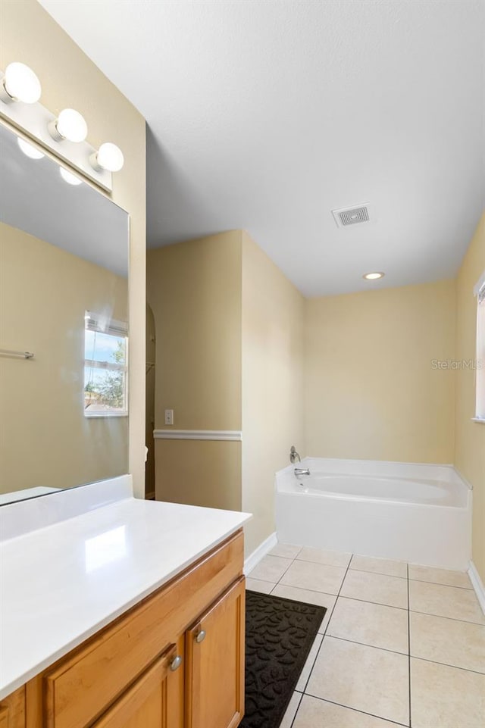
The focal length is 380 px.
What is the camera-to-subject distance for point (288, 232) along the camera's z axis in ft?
9.13

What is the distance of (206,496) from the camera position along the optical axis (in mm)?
2721

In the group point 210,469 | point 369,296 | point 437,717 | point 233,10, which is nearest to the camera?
point 233,10

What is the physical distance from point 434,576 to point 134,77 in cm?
331

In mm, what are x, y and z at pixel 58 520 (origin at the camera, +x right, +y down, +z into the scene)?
(-580, 493, 1198)

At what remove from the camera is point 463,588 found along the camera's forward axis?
2445 mm

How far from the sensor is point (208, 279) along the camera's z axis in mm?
2826

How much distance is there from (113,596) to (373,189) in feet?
7.55

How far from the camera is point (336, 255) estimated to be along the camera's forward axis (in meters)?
3.20

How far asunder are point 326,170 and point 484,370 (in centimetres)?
165

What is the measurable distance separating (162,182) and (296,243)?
122 cm

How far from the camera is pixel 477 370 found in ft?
8.76

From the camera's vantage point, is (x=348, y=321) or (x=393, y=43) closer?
(x=393, y=43)

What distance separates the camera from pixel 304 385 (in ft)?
14.3

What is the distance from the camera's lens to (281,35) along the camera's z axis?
1292 mm

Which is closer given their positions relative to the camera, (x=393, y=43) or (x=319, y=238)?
(x=393, y=43)

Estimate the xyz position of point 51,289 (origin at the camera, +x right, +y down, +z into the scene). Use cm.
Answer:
(-61, -24, 122)

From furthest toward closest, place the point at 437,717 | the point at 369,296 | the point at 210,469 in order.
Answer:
the point at 369,296 > the point at 210,469 > the point at 437,717

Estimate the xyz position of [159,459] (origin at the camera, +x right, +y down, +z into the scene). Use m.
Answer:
(-0.64, 0.74, 2.93)

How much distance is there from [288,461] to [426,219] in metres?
2.35

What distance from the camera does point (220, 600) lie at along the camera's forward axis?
3.76 feet

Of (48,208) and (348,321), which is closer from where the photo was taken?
(48,208)

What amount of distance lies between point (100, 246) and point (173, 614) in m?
1.23
